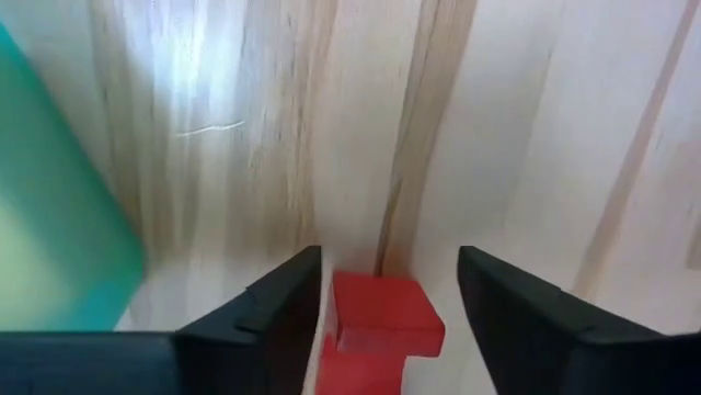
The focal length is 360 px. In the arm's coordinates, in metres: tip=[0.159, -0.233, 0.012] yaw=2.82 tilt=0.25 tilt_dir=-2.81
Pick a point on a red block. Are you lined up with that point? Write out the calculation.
Red block: pixel (386, 316)
Spot straight below the gripper: (378, 253)
Gap right in the picture ≈ -0.004 m
Gap up in the picture ≈ -0.010 m
Picture right, in the arm's axes = (cos(yaw), sin(yaw)) = (cos(2.82), sin(2.82)) = (-0.949, 0.316)
Picture up, in the arm's axes = (-sin(yaw), cos(yaw)) = (-0.316, -0.949)
Move = gap right × picture right + gap up × picture up = -0.004 × (-0.949, 0.316) + (-0.010) × (-0.316, -0.949) = (0.007, 0.008) m
New position = tip + move = (0.159, -0.233) + (0.007, 0.008) = (0.166, -0.225) m
Length of the move = √(0.007² + 0.008²) = 0.011 m
Lined up (within 0.02 m)? 0.011 < 0.02, so yes
